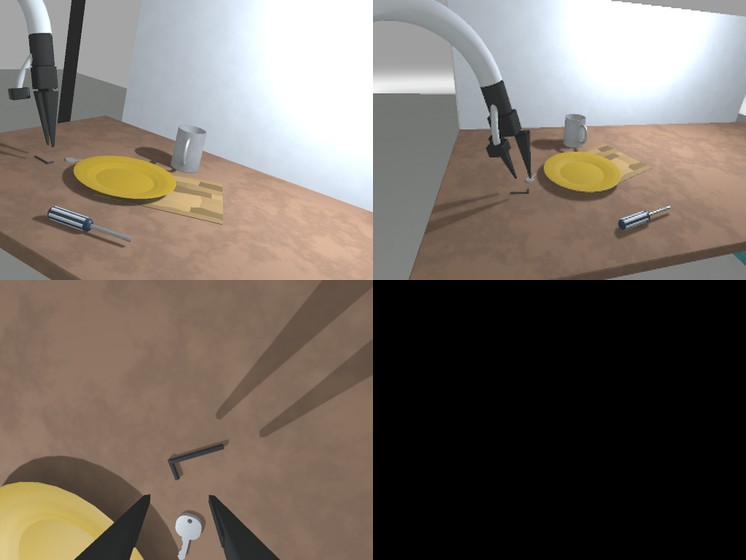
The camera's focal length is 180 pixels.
Ranking the point at column 296, row 376 and the hex key @ column 192, row 456 by depth, the farther comes out as the hex key @ column 192, row 456.
Between the point at column 91, row 299 and the point at column 71, row 548, the lens is nearest to the point at column 91, row 299.
Seen from the camera, the point at column 110, row 463 lies at a depth of 16 centimeters.
distance from the hex key @ column 192, row 456 to the point at column 91, row 299 is roughly 14 centimeters
From the lens, the point at column 44, row 429 is about 17 centimeters away.
Seen from the camera, the point at column 36, row 280 lies at a depth of 14 centimeters.
The depth at the point at column 52, row 453 is 17 centimeters.
A straight line from the point at column 36, row 280 to the point at column 110, row 463 would be 16 centimeters long.
